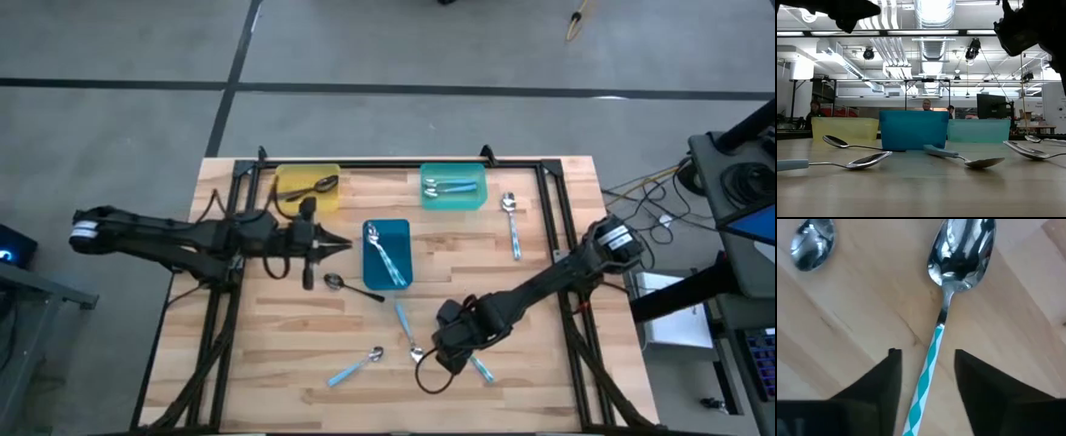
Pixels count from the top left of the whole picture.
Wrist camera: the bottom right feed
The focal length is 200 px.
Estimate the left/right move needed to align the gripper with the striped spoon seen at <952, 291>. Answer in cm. 1.7cm to the right
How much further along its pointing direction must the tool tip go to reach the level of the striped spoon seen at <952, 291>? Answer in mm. About 47mm
